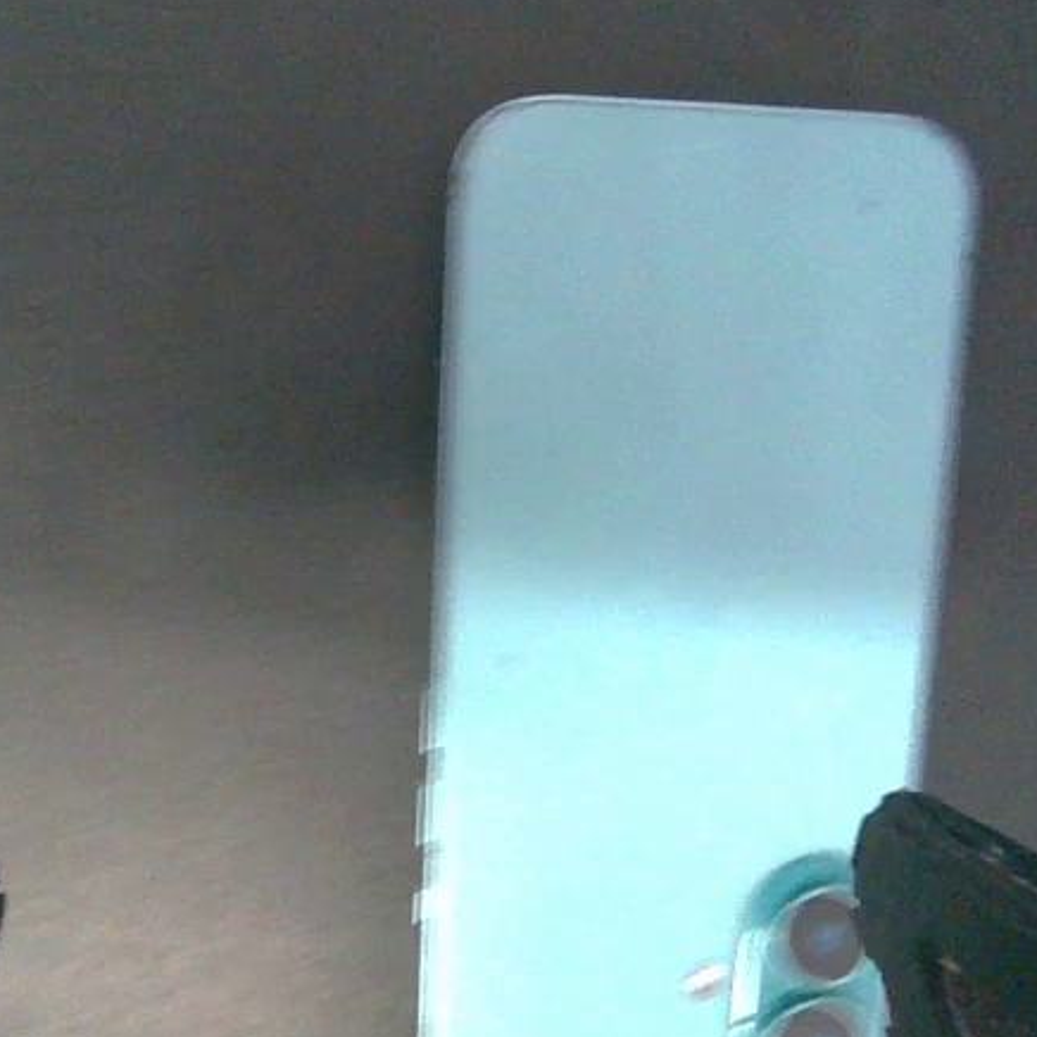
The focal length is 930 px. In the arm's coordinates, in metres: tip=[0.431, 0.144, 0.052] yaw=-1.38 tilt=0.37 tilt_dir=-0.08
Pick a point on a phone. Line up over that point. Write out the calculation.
Phone: at (707, 303)
Going straight down, the gripper lands at: (393, 712)
Gap right in the picture: about 0.044 m
Gap up in the picture: about 0.060 m
Picture right, in the arm's axes = (cos(yaw), sin(yaw)) = (cos(-1.38), sin(-1.38)) = (0.190, -0.982)
Picture up, in the arm's axes = (-sin(yaw), cos(yaw)) = (0.982, 0.190)
Move = gap right * picture right + gap up * picture up = 0.044 * (0.190, -0.982) + 0.060 * (0.982, 0.190) = (0.067, -0.032) m
Goal = tip + move = (0.431, 0.144) + (0.067, -0.032) = (0.498, 0.112) m
Length of the move = sqrt(0.067^2 + (-0.032)^2) = 0.074 m
Lined up to begin with (within 0.02 m)? 0.074 >= 0.02, so no
